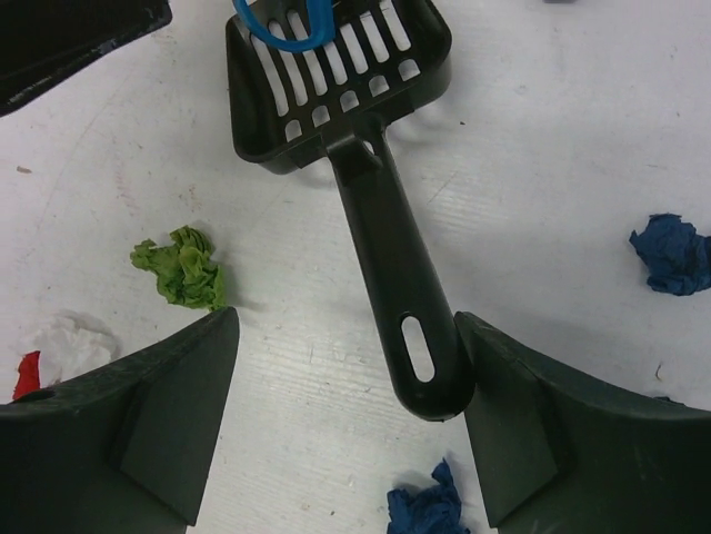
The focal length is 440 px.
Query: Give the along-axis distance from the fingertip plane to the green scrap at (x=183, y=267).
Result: 6.3 cm
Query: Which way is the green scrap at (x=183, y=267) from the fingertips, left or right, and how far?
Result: 8.4 cm to the left
